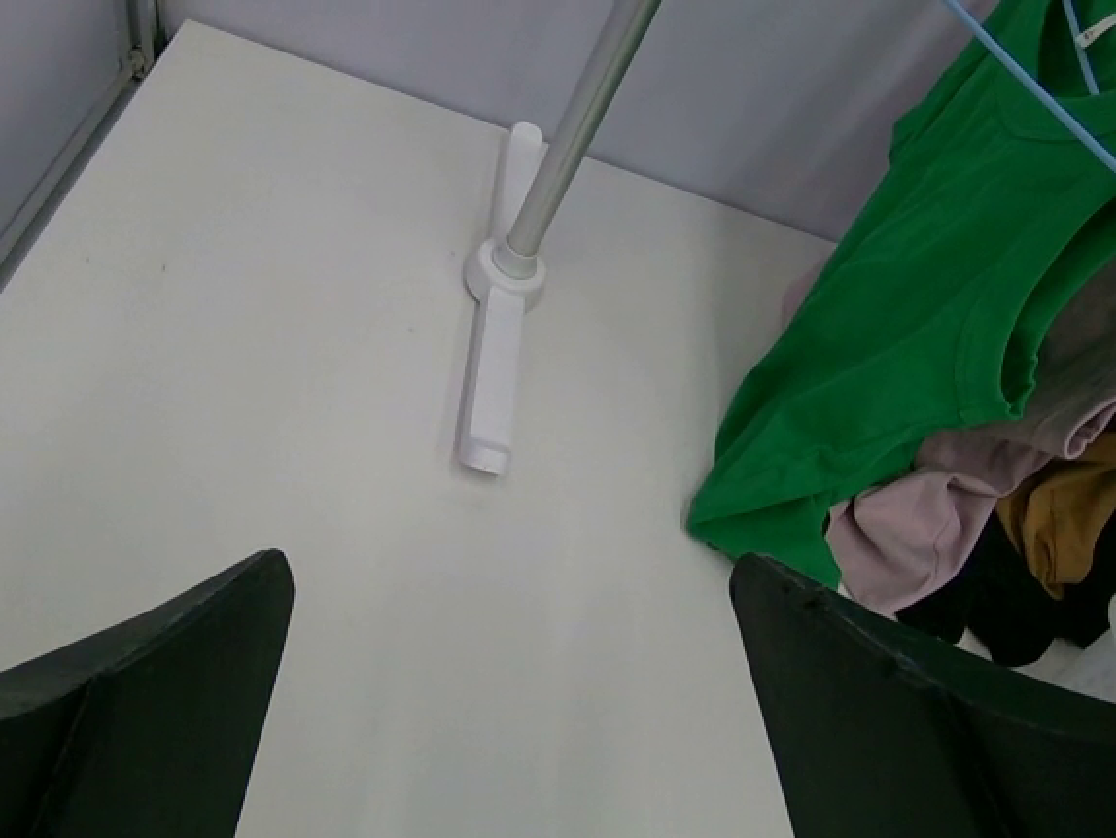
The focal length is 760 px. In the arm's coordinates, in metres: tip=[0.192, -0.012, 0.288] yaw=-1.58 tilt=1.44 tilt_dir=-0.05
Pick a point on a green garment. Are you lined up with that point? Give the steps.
Green garment: pixel (994, 214)
Going straight down, the gripper lands at: (352, 804)
Gap right in the image ≈ 0.287 m
Gap up in the image ≈ 0.282 m
Image right, in the arm's axes = (cos(yaw), sin(yaw)) = (cos(-1.58), sin(-1.58)) = (-0.009, -1.000)
Image up, in the arm's axes = (-sin(yaw), cos(yaw)) = (1.000, -0.009)
Move = gap right × image right + gap up × image up = 0.287 × (-0.009, -1.000) + 0.282 × (1.000, -0.009) = (0.279, -0.290) m
Target = tip + move = (0.192, -0.012) + (0.279, -0.290) = (0.471, -0.302) m
Length of the move = √(0.279² + (-0.290)²) = 0.402 m
Lined up (within 0.02 m)? 0.402 ≥ 0.02, so no
